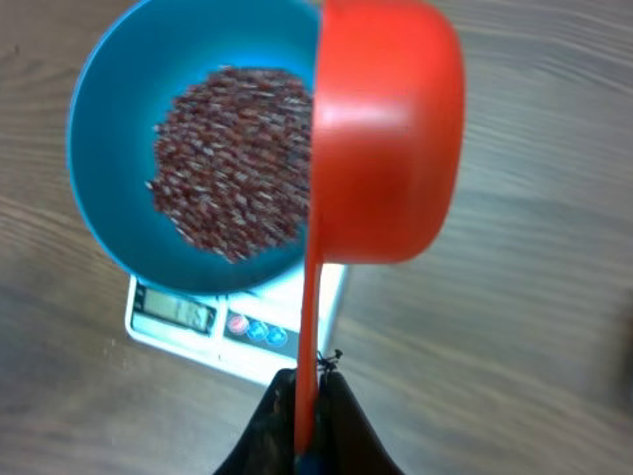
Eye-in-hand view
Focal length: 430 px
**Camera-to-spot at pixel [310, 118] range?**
Approximately 10.3 inches

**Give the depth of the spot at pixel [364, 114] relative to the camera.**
Approximately 3.3 inches

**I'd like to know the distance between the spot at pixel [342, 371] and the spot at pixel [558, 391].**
Approximately 5.8 inches

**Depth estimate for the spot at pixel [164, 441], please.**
Approximately 13.3 inches

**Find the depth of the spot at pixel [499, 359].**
Approximately 11.5 inches

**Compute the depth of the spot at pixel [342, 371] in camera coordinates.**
Approximately 12.3 inches

